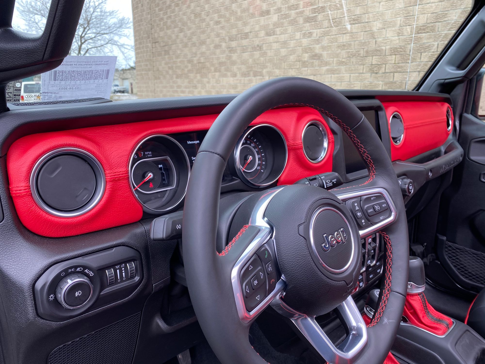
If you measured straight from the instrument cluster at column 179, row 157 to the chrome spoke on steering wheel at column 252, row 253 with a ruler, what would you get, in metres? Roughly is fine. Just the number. 0.34
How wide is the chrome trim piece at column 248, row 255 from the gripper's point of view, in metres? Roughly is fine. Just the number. 0.07
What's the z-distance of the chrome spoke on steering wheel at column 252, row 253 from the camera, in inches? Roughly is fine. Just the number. 27
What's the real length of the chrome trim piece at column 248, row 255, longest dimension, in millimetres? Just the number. 174
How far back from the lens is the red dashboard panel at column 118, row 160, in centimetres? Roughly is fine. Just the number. 86
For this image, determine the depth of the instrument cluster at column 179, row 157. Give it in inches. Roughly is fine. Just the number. 38
